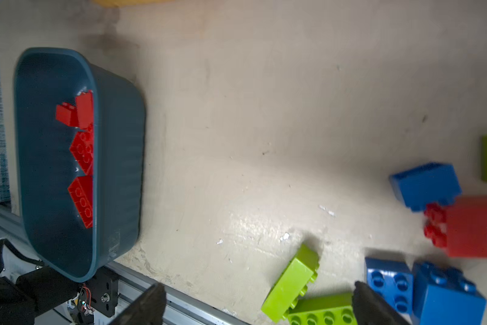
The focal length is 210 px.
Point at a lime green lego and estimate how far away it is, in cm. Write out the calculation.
Pixel: (300, 272)
Endpoints: (269, 317), (315, 252)
Apparent size = sqrt((315 - 269)**2 + (317 - 252)**2) = 80 px
Real size ~ 7.2 cm
Depth = focal length * real size / apparent size = 210 * 7.2 / 80 = 18.9 cm
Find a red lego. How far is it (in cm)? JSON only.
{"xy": [481, 227], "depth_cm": 12.9}
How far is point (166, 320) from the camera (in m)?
0.300
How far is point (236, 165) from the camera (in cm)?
22.6
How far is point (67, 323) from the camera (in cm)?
39.5
